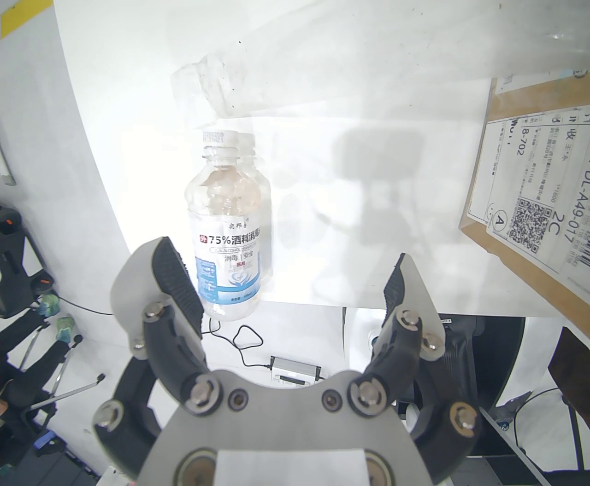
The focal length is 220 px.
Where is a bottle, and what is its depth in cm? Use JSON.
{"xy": [222, 196], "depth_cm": 18.1}
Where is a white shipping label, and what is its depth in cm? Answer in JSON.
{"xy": [510, 201], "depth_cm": 13.1}
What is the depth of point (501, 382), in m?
0.584
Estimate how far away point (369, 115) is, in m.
0.177
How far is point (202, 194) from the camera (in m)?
0.179
